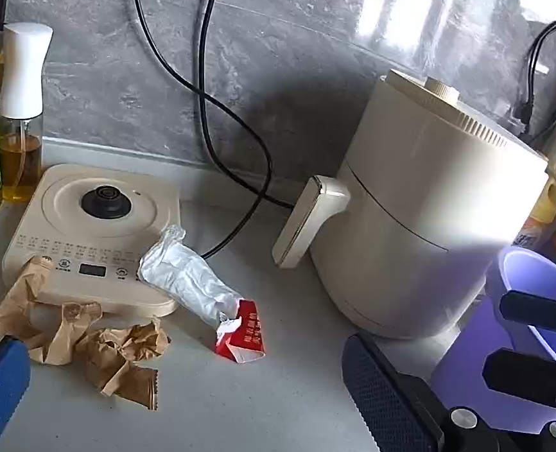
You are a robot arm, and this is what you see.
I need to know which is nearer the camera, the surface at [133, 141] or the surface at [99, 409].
Closer: the surface at [99, 409]
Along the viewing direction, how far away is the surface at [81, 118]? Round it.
About 0.44 m from the camera.
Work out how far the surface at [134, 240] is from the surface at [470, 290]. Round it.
0.37 m or so.
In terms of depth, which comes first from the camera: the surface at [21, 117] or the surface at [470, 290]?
Closer: the surface at [21, 117]
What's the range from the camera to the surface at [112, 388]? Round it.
Its depth is about 0.25 m.
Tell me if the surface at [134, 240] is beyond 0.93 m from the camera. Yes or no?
No
